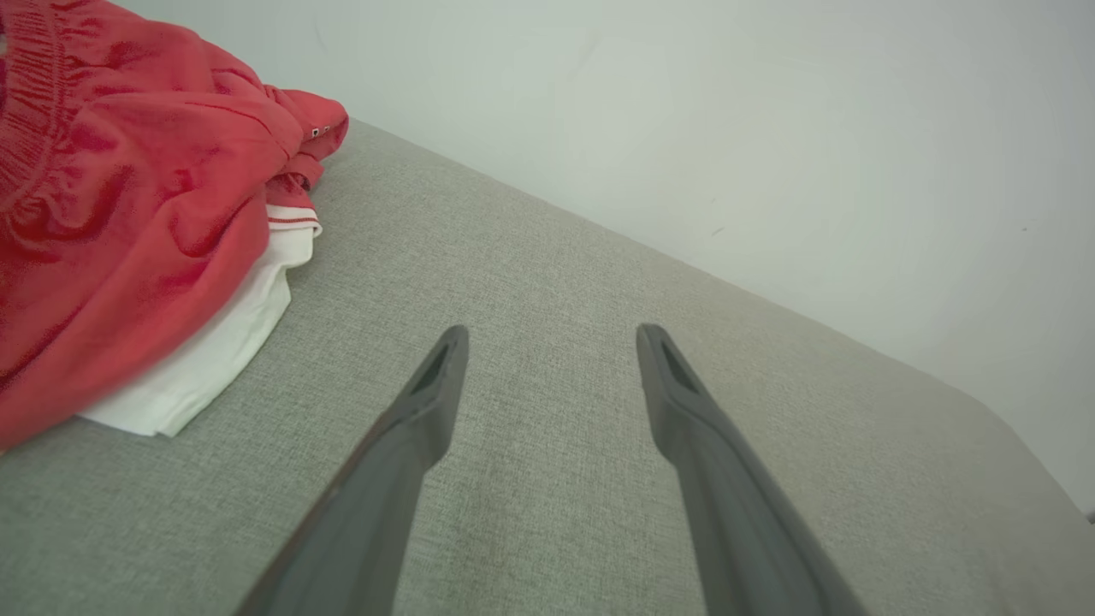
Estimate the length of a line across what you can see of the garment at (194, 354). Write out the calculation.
Actual size ≈ 12.2 cm
Opposite edges: (126, 430), (316, 222)
Apparent size = √((316 - 126)² + (430 - 222)²) = 282 px
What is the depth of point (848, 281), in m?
0.63
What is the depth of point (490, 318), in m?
0.26
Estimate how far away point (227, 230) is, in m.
0.17
